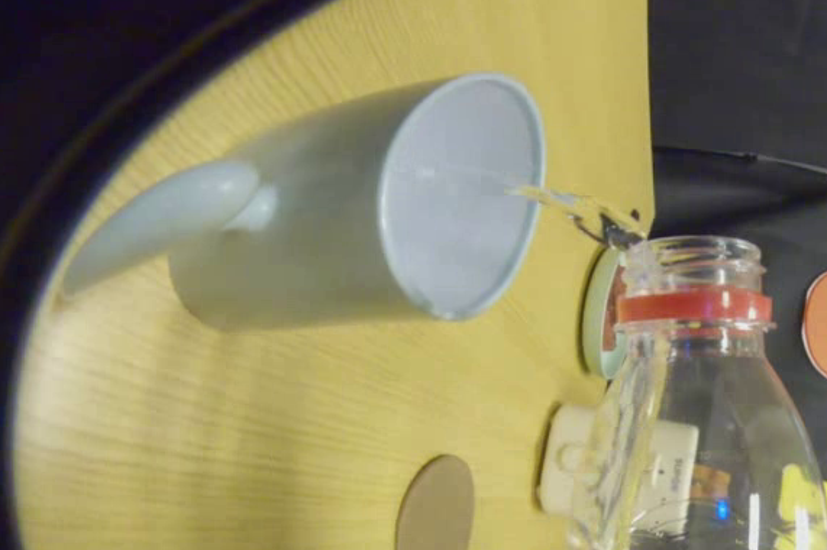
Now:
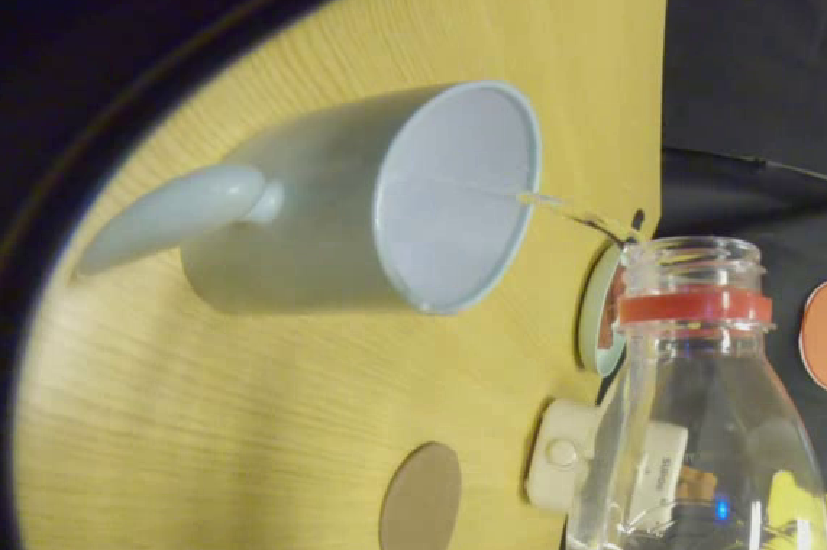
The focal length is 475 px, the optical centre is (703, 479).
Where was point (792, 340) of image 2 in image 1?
[795, 333]
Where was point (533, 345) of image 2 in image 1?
[538, 350]
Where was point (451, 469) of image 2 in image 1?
[463, 481]
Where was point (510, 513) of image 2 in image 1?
[525, 522]
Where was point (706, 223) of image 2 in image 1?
[702, 220]
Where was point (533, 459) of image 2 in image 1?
[545, 466]
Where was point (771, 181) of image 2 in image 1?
[764, 175]
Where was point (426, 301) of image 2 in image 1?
[437, 305]
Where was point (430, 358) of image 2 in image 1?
[436, 367]
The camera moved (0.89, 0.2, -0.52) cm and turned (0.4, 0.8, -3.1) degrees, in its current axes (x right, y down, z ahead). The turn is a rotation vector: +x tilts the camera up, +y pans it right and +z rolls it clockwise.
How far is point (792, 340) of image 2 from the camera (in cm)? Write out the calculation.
In image 1: (795, 333)
Lens distortion: too large to triangulate
Depth ≈ 88.6 cm
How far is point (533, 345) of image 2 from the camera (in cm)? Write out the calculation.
In image 1: (538, 350)
Lens distortion: too large to triangulate
Depth ≈ 41.0 cm
